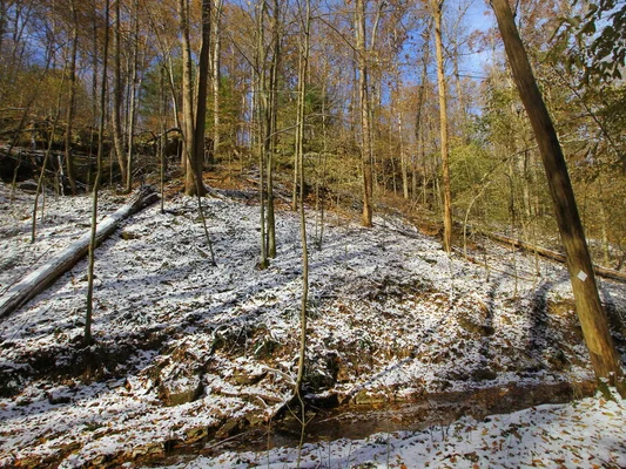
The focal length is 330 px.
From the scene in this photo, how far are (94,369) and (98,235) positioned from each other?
4.07 m

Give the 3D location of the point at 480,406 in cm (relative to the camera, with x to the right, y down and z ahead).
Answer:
(262, 268, 501)

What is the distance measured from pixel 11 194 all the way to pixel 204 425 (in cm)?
1031

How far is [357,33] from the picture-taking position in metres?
11.7

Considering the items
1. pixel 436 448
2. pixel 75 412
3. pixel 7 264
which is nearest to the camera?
pixel 436 448

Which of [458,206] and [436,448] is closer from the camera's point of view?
[436,448]

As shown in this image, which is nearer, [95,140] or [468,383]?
[468,383]

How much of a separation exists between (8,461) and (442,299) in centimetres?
796

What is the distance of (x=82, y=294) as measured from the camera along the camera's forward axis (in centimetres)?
629

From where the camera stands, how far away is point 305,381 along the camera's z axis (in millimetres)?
5208

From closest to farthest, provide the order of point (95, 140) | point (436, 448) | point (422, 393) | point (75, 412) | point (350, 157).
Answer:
point (436, 448), point (75, 412), point (422, 393), point (350, 157), point (95, 140)

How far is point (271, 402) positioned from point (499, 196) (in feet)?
34.0

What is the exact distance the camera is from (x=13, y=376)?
465 cm

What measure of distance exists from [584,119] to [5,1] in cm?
1589

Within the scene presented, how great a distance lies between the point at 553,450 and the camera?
3.05m

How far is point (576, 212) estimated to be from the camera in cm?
405

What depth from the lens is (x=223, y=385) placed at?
5.00m

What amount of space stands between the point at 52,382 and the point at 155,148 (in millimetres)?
13256

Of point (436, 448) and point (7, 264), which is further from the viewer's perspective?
point (7, 264)

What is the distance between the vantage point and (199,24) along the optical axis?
32.8 ft

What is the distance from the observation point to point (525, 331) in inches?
290

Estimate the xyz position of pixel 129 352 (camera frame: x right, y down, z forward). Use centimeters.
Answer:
(-294, 190, 531)

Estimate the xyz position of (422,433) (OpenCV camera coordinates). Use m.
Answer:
(1.30, 2.36, 3.83)
